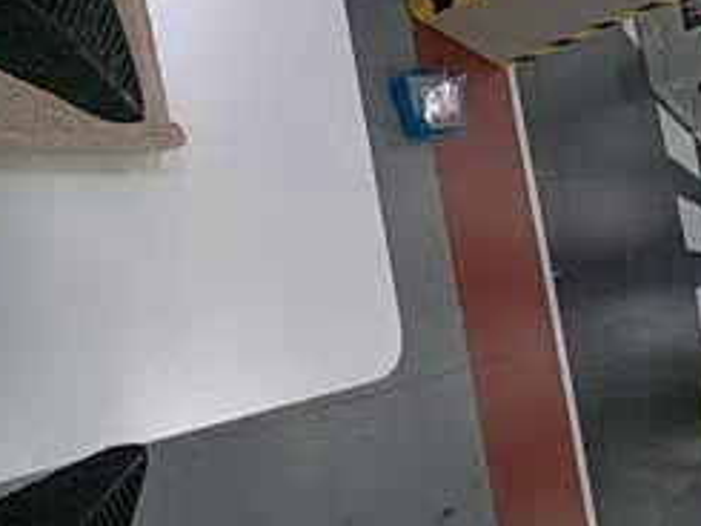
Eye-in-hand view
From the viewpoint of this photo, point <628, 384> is 3553 mm away.
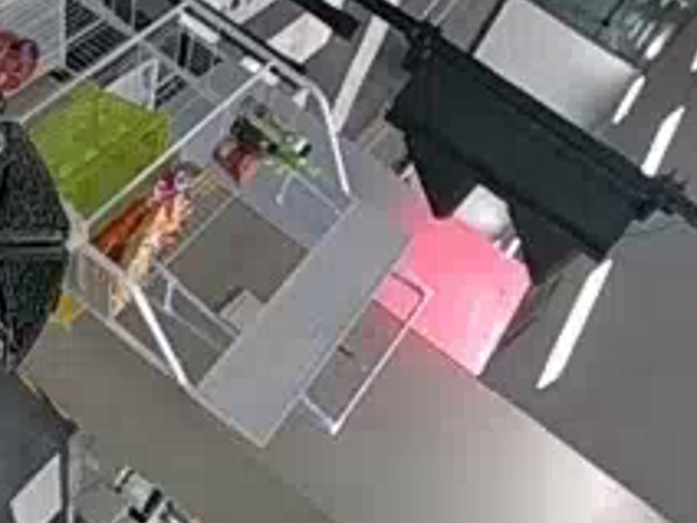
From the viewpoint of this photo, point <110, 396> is 2244 mm away.
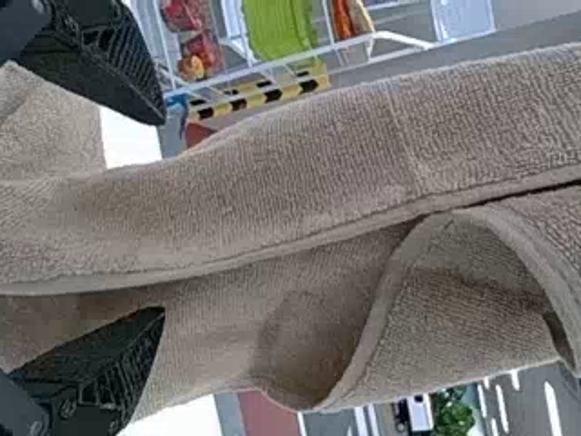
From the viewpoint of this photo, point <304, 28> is 1250 mm away.
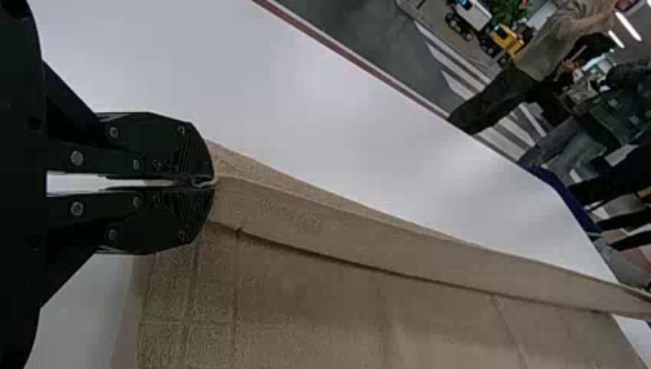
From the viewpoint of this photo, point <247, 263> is 257 mm away.
